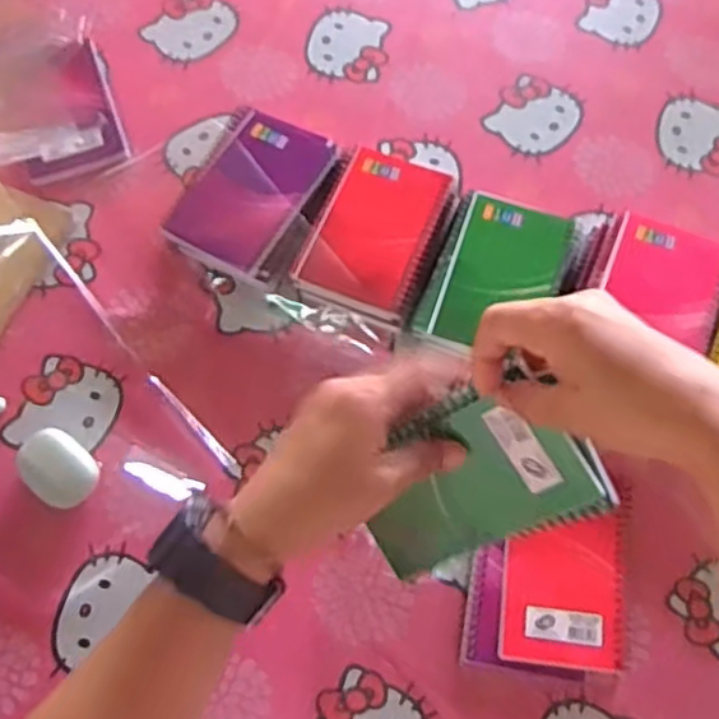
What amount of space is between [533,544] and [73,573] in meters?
0.31

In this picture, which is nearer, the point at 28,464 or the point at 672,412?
the point at 672,412

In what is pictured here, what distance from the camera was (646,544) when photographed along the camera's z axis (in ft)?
1.78

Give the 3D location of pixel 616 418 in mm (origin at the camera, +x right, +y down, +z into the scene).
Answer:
(108, 25, 330)

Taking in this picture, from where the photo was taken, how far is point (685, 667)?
1.688 ft

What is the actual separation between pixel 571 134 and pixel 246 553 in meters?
0.48

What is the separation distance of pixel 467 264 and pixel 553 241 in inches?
2.77

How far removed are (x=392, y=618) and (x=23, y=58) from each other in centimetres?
55.3

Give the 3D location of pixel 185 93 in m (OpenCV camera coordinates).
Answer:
(-0.150, -0.229, 0.681)

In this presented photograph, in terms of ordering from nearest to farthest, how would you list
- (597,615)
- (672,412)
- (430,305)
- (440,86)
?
(672,412)
(597,615)
(430,305)
(440,86)

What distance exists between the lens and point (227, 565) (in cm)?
36.8

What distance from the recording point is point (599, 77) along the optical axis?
703mm

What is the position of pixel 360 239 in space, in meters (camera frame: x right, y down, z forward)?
(0.001, -0.092, 0.601)

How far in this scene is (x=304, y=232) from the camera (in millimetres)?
614

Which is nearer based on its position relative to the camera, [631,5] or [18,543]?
[18,543]

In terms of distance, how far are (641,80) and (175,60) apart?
41.5cm

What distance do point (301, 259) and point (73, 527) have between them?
9.86 inches

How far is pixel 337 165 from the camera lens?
2.069 feet

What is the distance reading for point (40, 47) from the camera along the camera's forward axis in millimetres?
684

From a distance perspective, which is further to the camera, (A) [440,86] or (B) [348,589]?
(A) [440,86]

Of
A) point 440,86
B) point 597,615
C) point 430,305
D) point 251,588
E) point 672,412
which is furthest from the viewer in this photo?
point 440,86

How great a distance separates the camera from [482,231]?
0.61 metres

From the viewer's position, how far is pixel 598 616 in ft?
1.70
